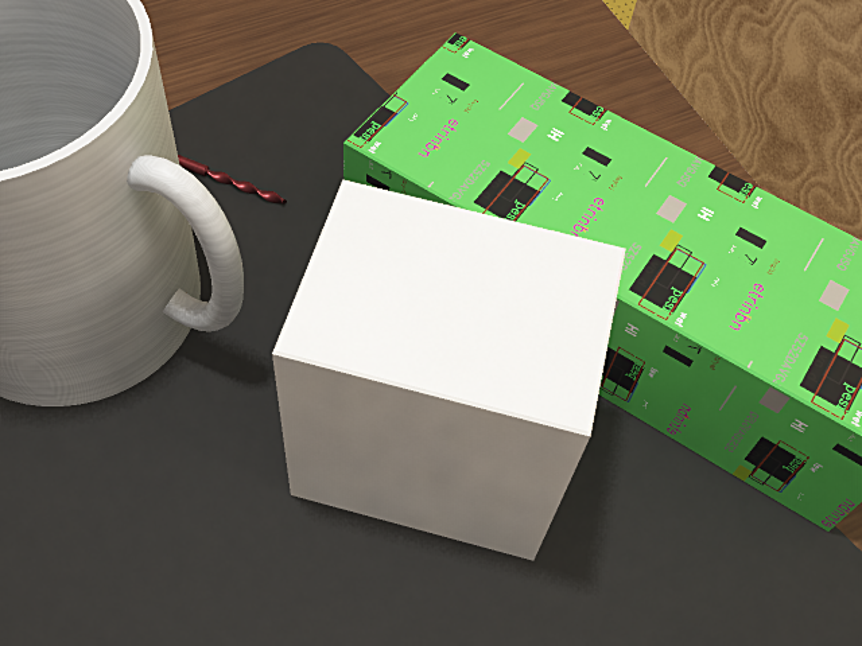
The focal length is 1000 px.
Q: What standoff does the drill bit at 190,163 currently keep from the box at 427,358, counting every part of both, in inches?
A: 2.7 inches
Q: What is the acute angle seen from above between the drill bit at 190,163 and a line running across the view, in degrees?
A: 23 degrees
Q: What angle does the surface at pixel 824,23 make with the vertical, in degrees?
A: 0 degrees
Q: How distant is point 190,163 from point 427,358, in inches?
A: 7.5 inches
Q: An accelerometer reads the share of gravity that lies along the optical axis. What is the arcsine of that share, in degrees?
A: 57 degrees
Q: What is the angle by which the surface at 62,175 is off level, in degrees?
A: 90 degrees
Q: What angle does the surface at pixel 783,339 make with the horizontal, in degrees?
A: 0 degrees
